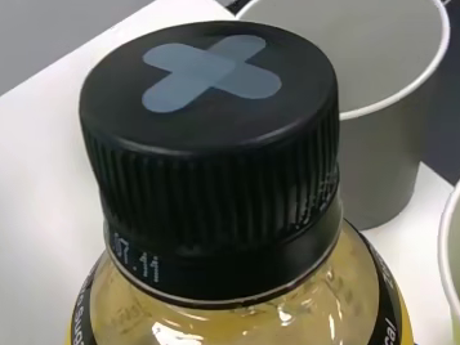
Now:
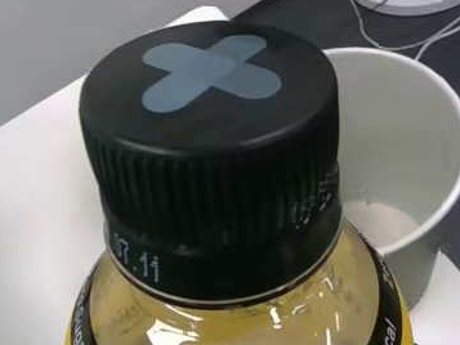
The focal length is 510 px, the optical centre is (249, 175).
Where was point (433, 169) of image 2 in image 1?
[412, 78]
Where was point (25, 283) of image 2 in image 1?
[27, 235]
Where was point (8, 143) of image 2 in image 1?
out of view
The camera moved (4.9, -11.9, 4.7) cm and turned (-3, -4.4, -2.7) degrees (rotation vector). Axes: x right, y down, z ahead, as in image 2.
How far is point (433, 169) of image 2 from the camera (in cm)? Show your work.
Match in image 1: (412, 78)
Lens distortion: small
With the camera's turn undone = (412, 78) rotated by (3, 4.4, 2.7) degrees = (464, 56)
Parallax in y = 56 - 169 = -113 px
Pixels from centre = 56 - 175 = -119 px
Depth = (focal length * move down - pixels from centre * move ahead) / parallax = (510 * (-11.9) - (-119) * 4.7) / (-113) = (-6069 - (-559.3)) / (-113) = -5509.7 / (-113) = 48.8 cm
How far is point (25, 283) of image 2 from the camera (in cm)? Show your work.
Match in image 1: (27, 235)
Lens distortion: small
With the camera's turn undone = (27, 235) rotated by (3, 4.4, 2.7) degrees = (71, 197)
Parallax in y = 197 - 283 = -86 px
Pixels from centre = 197 - 175 = 22 px
Depth = (focal length * move down - pixels from centre * move ahead) / parallax = (510 * (-11.9) - 22 * 4.7) / (-86) = (-6069 - 103.4) / (-86) = -6172.4 / (-86) = 71.8 cm
